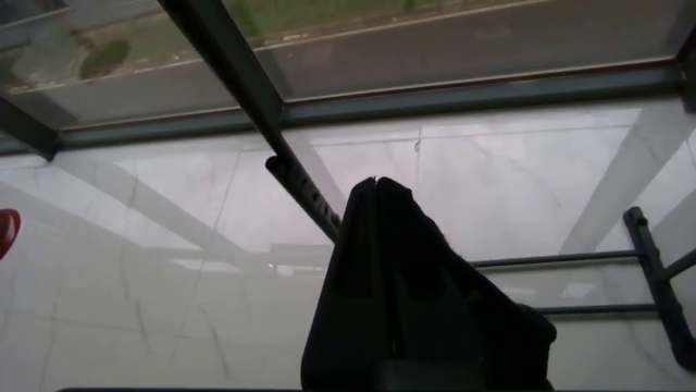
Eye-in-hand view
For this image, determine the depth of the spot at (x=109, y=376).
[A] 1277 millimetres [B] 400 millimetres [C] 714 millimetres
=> A
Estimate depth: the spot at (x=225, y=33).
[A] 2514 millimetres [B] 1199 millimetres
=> B
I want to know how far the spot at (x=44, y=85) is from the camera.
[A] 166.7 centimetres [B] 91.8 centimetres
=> A
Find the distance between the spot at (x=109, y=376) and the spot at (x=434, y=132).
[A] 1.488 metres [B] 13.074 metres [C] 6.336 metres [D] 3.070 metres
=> A
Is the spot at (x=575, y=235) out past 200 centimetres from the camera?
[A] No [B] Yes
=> A
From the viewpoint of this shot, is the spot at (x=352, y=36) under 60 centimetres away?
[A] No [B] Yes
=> A
